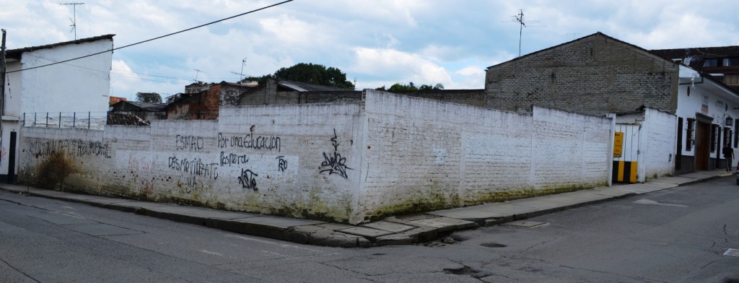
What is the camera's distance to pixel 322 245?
9.67 m

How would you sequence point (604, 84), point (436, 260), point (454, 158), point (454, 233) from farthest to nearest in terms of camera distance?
point (604, 84), point (454, 158), point (454, 233), point (436, 260)

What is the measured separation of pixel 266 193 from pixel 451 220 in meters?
4.44

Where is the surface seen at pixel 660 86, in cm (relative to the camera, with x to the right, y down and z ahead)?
(1298, -246, 2392)

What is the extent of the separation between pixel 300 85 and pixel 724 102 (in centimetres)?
2628

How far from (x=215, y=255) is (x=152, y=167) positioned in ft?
32.2

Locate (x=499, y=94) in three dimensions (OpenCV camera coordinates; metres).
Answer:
(7.06, -2.54, 29.25)

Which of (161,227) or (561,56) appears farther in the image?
(561,56)

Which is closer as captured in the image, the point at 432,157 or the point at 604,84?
the point at 432,157

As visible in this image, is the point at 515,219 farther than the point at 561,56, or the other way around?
the point at 561,56

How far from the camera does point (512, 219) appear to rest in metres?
12.2

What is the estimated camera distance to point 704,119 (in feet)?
88.0

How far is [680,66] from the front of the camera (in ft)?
76.5

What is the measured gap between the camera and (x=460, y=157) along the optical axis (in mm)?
13195

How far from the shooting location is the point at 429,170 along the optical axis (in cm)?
1240

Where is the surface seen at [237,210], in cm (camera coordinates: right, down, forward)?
(-334, 174, 1352)

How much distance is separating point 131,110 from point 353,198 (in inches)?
1428

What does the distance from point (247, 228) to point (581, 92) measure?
20399 millimetres

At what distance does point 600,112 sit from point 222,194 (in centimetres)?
1910

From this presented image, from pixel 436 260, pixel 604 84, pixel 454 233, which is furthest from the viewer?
pixel 604 84

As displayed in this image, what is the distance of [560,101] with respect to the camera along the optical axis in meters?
27.0

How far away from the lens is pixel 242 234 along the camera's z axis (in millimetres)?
11156

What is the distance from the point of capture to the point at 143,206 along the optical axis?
15461 millimetres
